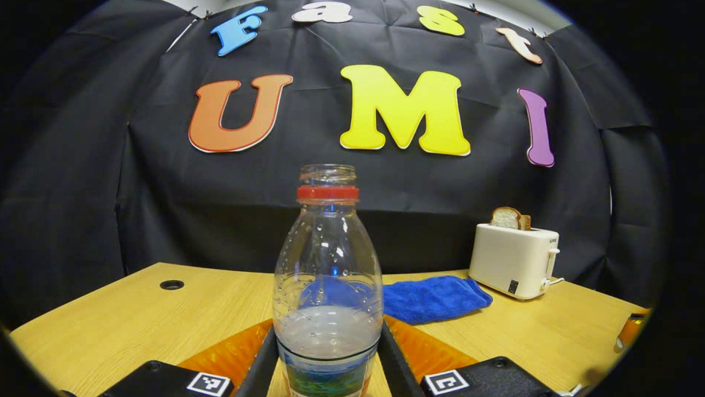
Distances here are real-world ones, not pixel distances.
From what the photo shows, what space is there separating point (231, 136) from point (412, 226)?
0.487 m

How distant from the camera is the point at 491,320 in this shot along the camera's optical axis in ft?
0.896

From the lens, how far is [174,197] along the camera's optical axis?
45.2cm

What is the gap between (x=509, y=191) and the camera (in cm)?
55.6

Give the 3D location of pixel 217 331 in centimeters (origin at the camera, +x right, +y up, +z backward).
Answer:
(-17.0, -18.8, -21.3)

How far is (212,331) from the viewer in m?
0.208

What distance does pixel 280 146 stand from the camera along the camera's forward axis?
0.496m

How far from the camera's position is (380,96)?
541 mm

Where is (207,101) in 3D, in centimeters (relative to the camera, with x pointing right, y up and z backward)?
(-38.8, 32.1, -50.2)

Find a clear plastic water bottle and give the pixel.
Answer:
[328, 301]

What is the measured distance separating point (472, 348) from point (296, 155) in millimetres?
509

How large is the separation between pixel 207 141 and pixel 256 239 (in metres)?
0.305

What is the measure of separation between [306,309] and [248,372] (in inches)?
1.77

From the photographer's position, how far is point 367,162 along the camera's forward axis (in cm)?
51.4

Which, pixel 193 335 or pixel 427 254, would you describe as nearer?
pixel 193 335

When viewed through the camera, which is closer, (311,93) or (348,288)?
(348,288)

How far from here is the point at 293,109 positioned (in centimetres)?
51.9

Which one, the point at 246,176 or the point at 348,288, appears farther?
the point at 246,176
